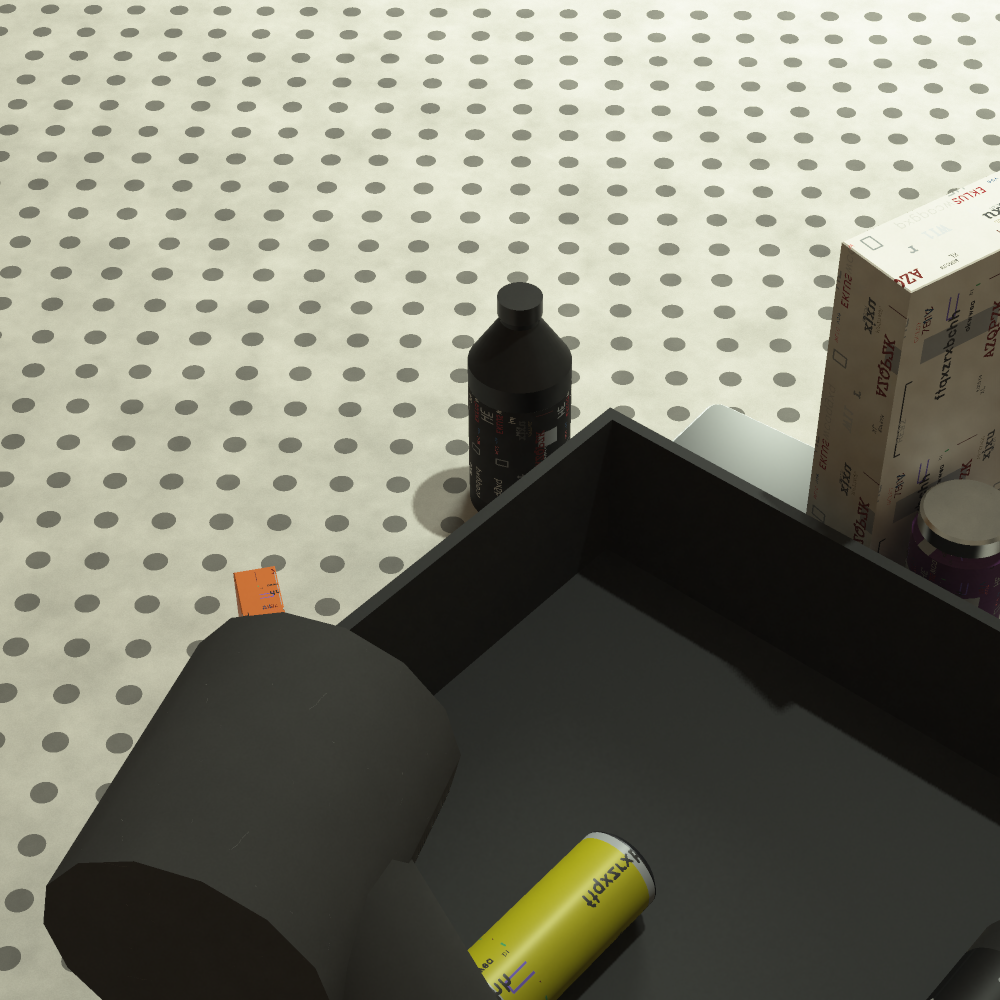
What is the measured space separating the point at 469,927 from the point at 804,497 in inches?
16.70

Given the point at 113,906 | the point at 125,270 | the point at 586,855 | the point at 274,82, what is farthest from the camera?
the point at 274,82

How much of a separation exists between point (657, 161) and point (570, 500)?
1.684ft

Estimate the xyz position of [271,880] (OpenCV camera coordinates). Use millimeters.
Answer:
(-66, 110, 613)

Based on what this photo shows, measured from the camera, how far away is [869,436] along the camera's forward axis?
1282mm

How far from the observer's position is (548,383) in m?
1.40

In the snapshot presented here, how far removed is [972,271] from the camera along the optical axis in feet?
3.99

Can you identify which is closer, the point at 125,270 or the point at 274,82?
the point at 125,270

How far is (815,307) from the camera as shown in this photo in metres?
1.65

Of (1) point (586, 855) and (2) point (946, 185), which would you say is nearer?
(1) point (586, 855)

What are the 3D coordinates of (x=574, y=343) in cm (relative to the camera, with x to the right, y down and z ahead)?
(5.7, -11.9, 162.2)

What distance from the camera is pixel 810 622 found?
4.430 feet

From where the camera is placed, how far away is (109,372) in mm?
1599

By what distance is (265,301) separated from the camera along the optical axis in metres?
1.66

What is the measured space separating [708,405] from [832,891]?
44.2 centimetres

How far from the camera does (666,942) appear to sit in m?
1.22

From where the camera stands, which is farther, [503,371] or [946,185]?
[946,185]

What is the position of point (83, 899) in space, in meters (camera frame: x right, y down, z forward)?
(-0.124, 0.119, 0.634)

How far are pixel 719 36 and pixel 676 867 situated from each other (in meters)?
0.94

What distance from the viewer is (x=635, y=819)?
4.219 feet

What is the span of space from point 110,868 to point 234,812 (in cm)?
3.9

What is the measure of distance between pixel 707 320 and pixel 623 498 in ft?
0.91

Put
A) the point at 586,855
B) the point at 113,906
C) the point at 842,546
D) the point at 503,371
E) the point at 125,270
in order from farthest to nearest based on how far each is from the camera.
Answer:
1. the point at 125,270
2. the point at 503,371
3. the point at 842,546
4. the point at 586,855
5. the point at 113,906
